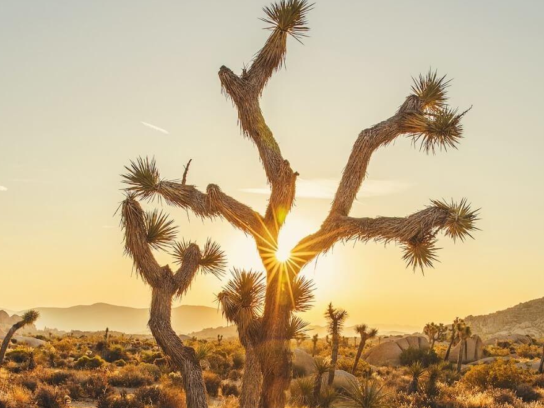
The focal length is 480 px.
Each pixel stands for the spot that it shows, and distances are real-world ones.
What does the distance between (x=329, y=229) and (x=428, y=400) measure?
463 inches

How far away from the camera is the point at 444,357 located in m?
34.8

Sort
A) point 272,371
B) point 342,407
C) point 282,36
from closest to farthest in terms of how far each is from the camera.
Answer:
point 272,371
point 282,36
point 342,407

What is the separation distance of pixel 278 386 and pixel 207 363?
17.1 metres

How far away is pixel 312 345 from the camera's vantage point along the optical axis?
128 ft

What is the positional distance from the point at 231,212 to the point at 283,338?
2454 millimetres

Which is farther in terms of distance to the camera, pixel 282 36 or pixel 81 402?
pixel 81 402

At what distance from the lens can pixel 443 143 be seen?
362 inches

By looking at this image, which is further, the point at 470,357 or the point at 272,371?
the point at 470,357

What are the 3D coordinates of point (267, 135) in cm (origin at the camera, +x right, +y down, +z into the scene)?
(-9, -131, 917)

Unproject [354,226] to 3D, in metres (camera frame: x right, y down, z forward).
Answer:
(1.44, 0.39, 8.32)

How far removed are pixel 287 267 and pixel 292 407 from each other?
27.1 feet

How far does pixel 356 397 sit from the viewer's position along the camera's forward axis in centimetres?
1026

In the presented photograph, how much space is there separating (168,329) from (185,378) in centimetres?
100

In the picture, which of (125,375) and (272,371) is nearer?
(272,371)

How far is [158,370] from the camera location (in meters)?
21.5

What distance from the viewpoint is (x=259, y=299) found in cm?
899

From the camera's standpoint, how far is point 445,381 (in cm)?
2284

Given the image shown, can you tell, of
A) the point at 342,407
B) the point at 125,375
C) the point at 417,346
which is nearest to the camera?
the point at 342,407

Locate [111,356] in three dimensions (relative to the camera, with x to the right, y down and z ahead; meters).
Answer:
(-9.55, 9.09, 28.65)

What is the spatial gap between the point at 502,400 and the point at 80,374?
16719mm

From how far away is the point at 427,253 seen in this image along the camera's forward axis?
8.21m

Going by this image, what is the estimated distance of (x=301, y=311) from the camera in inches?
359
